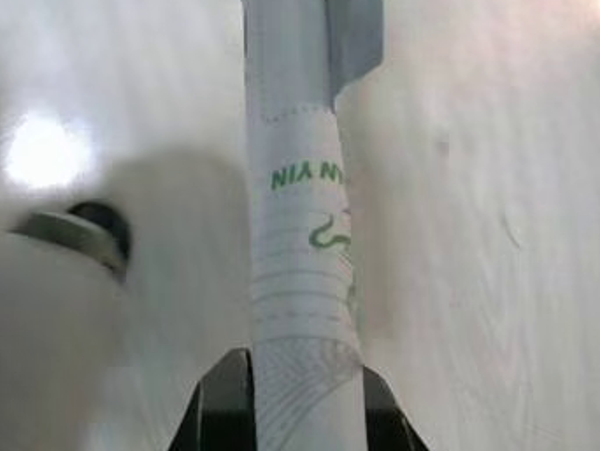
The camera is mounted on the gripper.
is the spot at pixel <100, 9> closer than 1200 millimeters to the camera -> Yes.
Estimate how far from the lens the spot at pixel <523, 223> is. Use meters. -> 0.671 meters.
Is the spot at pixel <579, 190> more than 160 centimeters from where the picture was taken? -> No.
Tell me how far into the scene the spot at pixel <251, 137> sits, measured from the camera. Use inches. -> 4.0 inches.
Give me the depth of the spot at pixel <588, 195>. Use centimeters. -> 67.8 centimeters.
